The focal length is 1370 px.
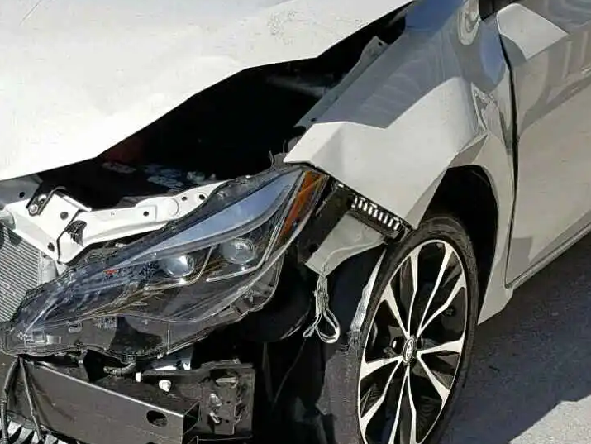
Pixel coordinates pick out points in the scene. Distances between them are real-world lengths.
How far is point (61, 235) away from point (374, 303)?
29.7 inches

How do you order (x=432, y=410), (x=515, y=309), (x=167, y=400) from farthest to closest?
(x=515, y=309) > (x=432, y=410) > (x=167, y=400)

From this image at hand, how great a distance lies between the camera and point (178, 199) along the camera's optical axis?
2981 millimetres

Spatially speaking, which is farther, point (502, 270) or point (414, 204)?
point (502, 270)

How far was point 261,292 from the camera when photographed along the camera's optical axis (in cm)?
284

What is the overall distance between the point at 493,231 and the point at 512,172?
0.17 metres

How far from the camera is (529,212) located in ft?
12.8

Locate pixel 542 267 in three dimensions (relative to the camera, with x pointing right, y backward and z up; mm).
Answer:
(753, -4258, -138)

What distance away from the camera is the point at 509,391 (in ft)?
13.6

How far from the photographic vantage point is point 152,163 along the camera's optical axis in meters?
3.33

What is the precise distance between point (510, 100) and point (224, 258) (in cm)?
113

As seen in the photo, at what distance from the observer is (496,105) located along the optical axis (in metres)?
3.56

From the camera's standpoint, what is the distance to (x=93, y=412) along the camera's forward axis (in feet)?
9.40

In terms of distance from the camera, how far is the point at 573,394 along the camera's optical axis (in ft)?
13.6

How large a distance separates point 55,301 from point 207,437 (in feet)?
1.43

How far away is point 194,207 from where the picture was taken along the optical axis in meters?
2.96

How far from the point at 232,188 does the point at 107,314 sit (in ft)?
1.27

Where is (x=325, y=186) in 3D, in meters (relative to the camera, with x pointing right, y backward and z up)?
(0.06, -2.99, 0.08)

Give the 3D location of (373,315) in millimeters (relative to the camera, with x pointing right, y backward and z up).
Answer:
(180, -3227, -218)

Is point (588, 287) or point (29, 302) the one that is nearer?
point (29, 302)

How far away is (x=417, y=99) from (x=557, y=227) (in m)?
1.05

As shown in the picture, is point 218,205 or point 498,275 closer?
point 218,205

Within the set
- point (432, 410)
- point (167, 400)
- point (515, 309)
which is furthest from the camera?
point (515, 309)
